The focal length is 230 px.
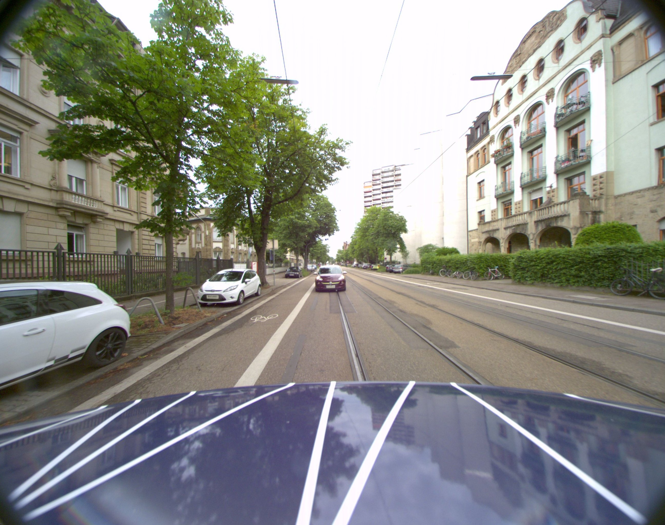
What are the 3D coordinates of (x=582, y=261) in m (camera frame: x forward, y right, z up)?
(10.49, 11.17, 0.19)

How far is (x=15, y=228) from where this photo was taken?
36.0 ft

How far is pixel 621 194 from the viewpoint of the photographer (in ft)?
45.6

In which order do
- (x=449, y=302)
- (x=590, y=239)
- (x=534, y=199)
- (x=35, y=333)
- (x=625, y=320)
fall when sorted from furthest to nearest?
(x=534, y=199) → (x=590, y=239) → (x=449, y=302) → (x=625, y=320) → (x=35, y=333)

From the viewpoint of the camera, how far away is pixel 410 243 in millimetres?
57144

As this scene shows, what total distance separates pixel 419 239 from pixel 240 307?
45901mm

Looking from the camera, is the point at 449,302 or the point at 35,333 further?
the point at 449,302

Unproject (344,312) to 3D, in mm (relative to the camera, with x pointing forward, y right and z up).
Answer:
(7864, 352, -1585)

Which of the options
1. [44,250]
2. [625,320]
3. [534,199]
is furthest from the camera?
[534,199]

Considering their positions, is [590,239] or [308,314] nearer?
[308,314]

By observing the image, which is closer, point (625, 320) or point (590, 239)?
point (625, 320)

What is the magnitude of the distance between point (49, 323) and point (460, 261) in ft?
74.7

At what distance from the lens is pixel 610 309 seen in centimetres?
748

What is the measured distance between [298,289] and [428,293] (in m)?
8.07

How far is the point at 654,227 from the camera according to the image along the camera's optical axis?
12551 mm

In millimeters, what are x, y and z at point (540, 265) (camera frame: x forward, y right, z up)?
(12639, 11208, -14)

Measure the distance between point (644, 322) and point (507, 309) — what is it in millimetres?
2912

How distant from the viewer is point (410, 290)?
13.8 m

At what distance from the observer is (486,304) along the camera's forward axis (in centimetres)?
897

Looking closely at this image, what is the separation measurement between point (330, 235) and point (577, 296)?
114 feet

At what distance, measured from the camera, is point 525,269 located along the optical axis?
1370 centimetres

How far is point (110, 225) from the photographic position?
15446mm

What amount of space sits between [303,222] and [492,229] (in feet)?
68.3
